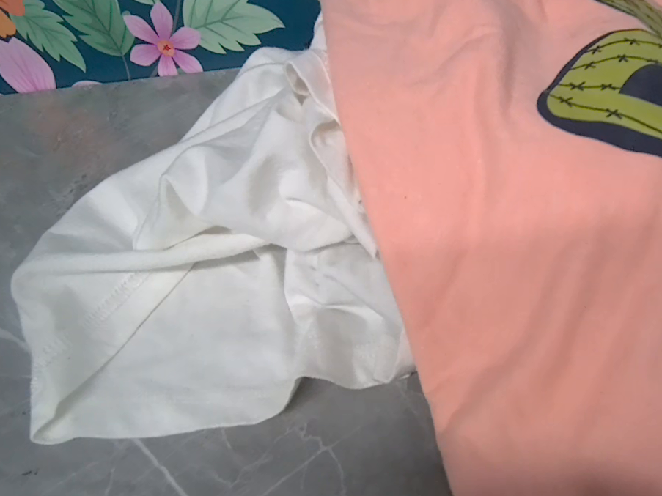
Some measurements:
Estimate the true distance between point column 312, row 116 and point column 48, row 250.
They're about 14.4 centimetres apart.
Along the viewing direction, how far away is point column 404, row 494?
Estimated at 17.1 centimetres.
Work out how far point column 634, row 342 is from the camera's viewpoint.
I'd estimate 14.2 centimetres.
